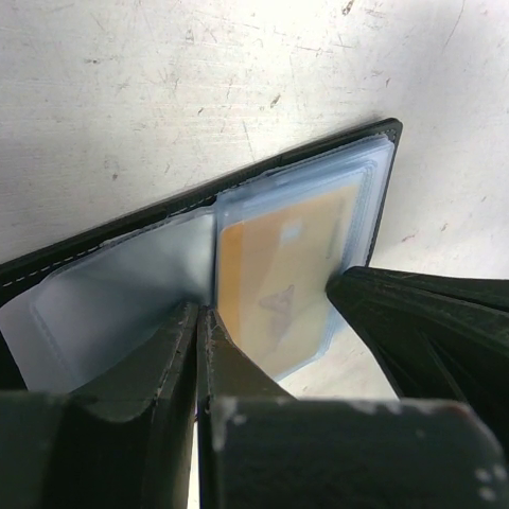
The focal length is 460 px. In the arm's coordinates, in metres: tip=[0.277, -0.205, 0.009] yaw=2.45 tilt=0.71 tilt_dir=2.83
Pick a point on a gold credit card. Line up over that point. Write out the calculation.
Gold credit card: pixel (282, 246)
Going straight down, the gripper lands at: (188, 304)
Gap right in the image: about 0.033 m
Gap up in the image: about 0.015 m
Image right, in the arm's axes = (cos(yaw), sin(yaw)) = (cos(2.45), sin(2.45)) = (-0.770, 0.638)
Image up, in the arm's axes = (-sin(yaw), cos(yaw)) = (-0.638, -0.770)
Move = gap right * image right + gap up * image up = 0.033 * (-0.770, 0.638) + 0.015 * (-0.638, -0.770) = (-0.035, 0.010) m
Target = tip + move = (0.277, -0.205) + (-0.035, 0.010) = (0.242, -0.195) m
Distance to move = sqrt((-0.035)^2 + 0.010^2) = 0.036 m
Already lined up (within 0.02 m)? 0.036 >= 0.02, so no
